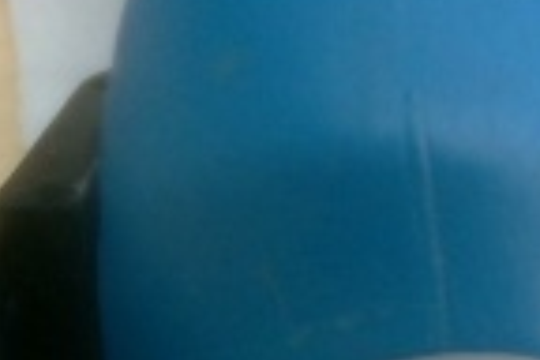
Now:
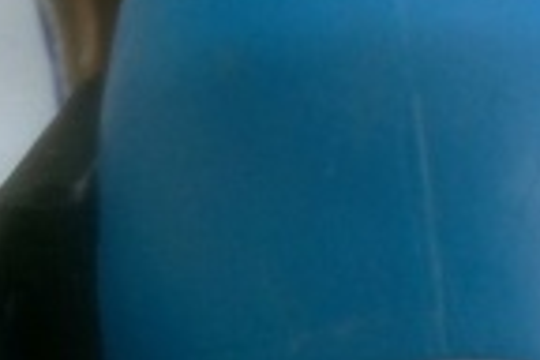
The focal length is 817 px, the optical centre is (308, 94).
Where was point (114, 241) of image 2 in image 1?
on the gripper
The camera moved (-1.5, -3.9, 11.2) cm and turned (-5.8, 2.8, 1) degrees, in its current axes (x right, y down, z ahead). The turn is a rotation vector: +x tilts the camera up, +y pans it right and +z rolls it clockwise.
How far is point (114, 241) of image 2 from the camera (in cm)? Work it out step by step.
In image 1: it moves with the camera, so can't triangulate
Depth by eye ~ 7.6 cm
